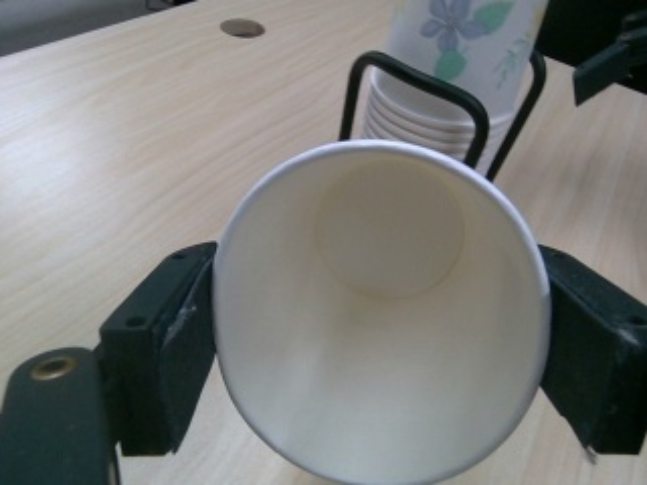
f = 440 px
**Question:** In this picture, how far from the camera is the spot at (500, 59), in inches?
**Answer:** 6.9

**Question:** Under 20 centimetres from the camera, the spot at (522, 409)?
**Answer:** Yep.

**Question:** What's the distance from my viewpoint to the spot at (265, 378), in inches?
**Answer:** 3.7

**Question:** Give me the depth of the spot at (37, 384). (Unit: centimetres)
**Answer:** 6.1

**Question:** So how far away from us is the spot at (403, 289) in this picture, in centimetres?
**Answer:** 14.0

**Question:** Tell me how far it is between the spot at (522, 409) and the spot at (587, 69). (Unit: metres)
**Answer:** 0.277

